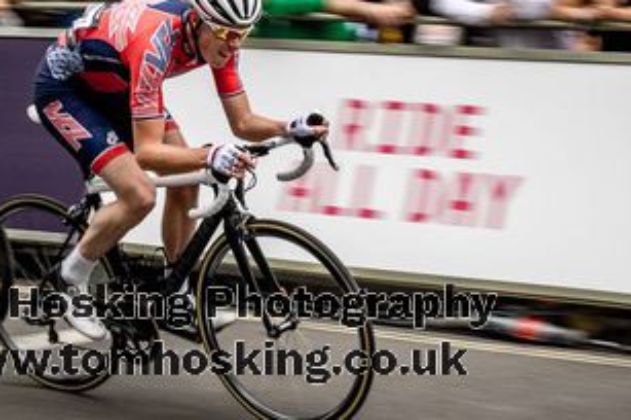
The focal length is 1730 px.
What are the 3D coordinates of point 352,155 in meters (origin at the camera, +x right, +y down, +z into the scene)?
(0.21, -0.31, 9.84)

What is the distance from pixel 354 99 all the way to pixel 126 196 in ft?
9.73

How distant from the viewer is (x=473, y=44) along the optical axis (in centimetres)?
1010

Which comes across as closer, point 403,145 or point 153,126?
point 153,126

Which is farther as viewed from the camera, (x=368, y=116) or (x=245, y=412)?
(x=368, y=116)

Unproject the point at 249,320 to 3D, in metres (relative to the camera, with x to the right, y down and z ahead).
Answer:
(-0.26, 0.44, 6.95)

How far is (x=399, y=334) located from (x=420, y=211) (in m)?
0.70

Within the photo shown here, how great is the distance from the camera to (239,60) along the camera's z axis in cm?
1033

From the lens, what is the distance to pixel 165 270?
729 cm

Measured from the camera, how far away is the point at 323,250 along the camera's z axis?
22.1ft

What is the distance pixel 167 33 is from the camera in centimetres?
692

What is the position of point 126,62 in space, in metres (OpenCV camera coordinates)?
(-0.78, -0.61, 7.11)

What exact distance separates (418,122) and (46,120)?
282 cm

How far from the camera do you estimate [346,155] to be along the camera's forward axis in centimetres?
985

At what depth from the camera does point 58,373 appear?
25.4ft

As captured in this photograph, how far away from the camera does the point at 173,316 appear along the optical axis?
7.24 m

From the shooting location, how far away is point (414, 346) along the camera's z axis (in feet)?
29.9

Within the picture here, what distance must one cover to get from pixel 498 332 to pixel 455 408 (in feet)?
6.02

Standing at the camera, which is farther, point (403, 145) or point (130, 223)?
point (403, 145)

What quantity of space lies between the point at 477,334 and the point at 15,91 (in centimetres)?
338

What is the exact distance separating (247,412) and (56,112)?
59.7 inches
